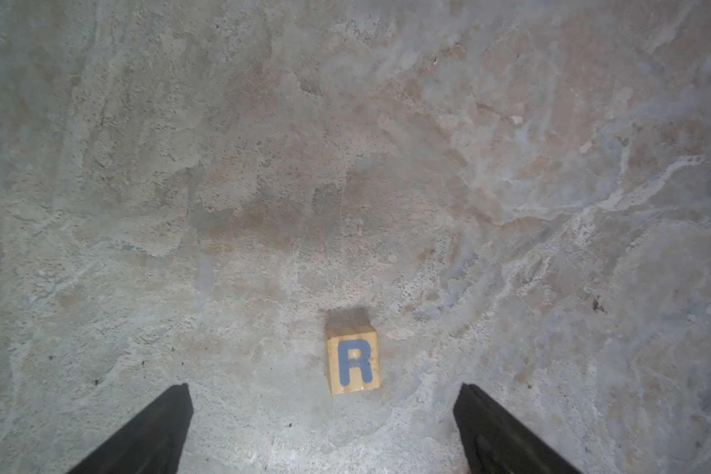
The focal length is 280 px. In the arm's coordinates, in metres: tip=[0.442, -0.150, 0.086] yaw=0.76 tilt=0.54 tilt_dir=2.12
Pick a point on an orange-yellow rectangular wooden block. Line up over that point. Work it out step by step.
Orange-yellow rectangular wooden block: at (352, 348)
Going straight down, the gripper lands at: (304, 334)
Offset right in the image ≈ 0.026 m
Offset up in the image ≈ -0.004 m
Image right, in the arm's axes = (cos(yaw), sin(yaw)) = (cos(0.76), sin(0.76)) = (0.725, 0.689)
Image up, in the arm's axes = (-sin(yaw), cos(yaw)) = (-0.689, 0.725)
Move = offset right × image right + offset up × image up = 0.026 × (0.725, 0.689) + (-0.004) × (-0.689, 0.725) = (0.022, 0.015) m
Goal = tip + move = (0.442, -0.150) + (0.022, 0.015) = (0.464, -0.135) m
Distance to move = √(0.022² + 0.015²) = 0.027 m
Lined up before the move (within 0.02 m)? 0.027 ≥ 0.02, so no
